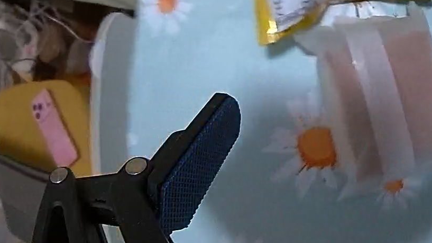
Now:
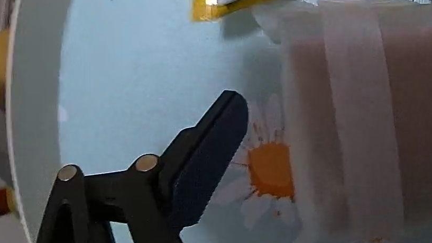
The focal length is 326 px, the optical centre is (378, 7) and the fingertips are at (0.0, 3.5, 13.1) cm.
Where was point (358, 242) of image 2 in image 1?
[384, 194]
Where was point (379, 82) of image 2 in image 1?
[386, 72]
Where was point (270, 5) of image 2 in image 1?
[303, 30]
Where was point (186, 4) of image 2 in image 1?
[246, 36]
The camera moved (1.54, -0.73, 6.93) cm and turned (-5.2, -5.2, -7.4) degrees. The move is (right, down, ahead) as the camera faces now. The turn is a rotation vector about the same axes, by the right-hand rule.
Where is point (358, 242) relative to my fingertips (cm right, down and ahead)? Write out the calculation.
Match in image 1: (384, 194)
Lens distortion: too large to triangulate
Depth by eye ~ 12.3 cm
Right of the camera ~ -0.9 cm
Down from the camera ~ 11.0 cm
Offset = (right, down, depth) - fingertips = (-0.9, 11.0, 12.3) - (0.0, 3.5, 13.1) = (-0.9, 7.5, -0.8) cm
Would the fingertips close on that exact spot? no
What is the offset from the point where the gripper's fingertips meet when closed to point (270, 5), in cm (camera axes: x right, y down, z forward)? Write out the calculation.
Match in image 1: (303, 30)
Lens distortion: small
With the camera's turn undone = (303, 30) rotated by (5.2, 5.2, 7.4) degrees = (333, -7)
Shift in x = 333 - 270 = 63 px
Pixels from centre = 333 - 378 = -45 px
Depth = (focal length * move right - pixels from centre * move ahead) / shift = (326 * 1.54 - (-45) * 6.93) / 63 = (502.04 - (-311.85)) / 63 = 813.89 / 63 = 12.9 cm
Right of the camera = (x - centre x) * depth / focal length = (270 - 378) * 12.9 / 326 = -4.3 cm
Down from the camera = (y - centre y) * depth / focal length = (5 - 7) * 12.9 / 326 = -0.1 cm
Offset = (right, down, depth) - fingertips = (-4.3, -0.1, 12.9) - (0.0, 3.5, 13.1) = (-4.3, -3.6, -0.2) cm
Would the fingertips close on that exact spot? no
